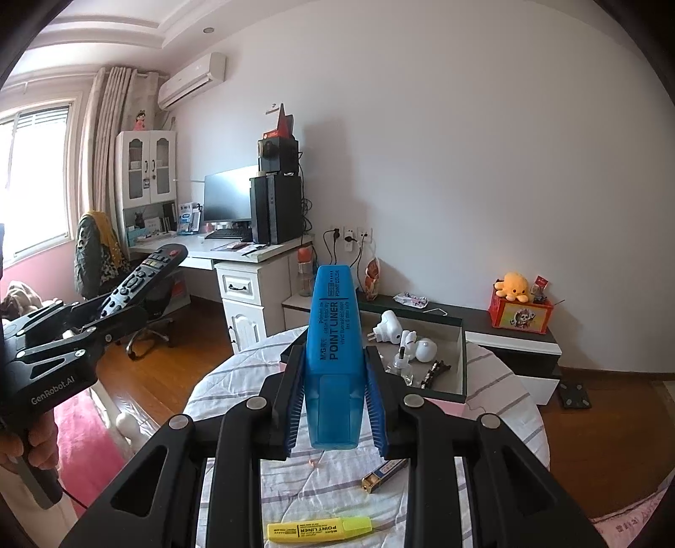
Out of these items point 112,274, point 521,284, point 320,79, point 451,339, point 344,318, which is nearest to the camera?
point 344,318

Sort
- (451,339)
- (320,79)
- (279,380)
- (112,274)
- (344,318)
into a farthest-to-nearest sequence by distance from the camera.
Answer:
(112,274)
(320,79)
(451,339)
(344,318)
(279,380)

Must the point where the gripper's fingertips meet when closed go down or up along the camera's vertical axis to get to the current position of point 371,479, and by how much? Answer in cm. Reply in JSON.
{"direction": "down", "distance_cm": 16.9}

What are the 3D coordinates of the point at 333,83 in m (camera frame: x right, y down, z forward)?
(0.011, -1.219, 1.193)

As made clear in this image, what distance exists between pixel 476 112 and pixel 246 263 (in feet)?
4.619

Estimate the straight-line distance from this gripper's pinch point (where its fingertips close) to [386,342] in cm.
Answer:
39.0

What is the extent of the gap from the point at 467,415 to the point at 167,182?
257.9 cm

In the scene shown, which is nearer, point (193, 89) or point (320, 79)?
point (320, 79)

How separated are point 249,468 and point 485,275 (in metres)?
1.457

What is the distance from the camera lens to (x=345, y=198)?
141.4 cm

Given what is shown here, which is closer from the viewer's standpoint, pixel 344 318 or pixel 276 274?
pixel 344 318

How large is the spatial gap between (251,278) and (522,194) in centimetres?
143.2

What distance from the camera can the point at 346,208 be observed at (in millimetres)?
1431

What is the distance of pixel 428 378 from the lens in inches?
14.84

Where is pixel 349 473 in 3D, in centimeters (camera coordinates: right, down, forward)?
(2.0, 21.2, 24.4)

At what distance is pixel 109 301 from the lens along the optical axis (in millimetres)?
149

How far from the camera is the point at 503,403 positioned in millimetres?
313

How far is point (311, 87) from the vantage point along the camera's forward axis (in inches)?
49.26

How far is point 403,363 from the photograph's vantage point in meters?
0.362

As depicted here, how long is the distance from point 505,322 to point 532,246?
0.443 meters

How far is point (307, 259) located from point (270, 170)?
0.514m

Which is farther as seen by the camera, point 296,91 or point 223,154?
point 223,154

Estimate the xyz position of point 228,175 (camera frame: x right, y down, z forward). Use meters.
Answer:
(-0.681, -0.742, 1.503)

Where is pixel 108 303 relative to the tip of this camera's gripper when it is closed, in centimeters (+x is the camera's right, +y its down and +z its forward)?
(-17.5, -2.5, 1.7)

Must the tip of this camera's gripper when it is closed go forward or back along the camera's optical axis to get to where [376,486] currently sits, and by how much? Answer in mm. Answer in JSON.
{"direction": "forward", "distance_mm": 91}

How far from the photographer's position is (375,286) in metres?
1.438

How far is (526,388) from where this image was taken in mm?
934
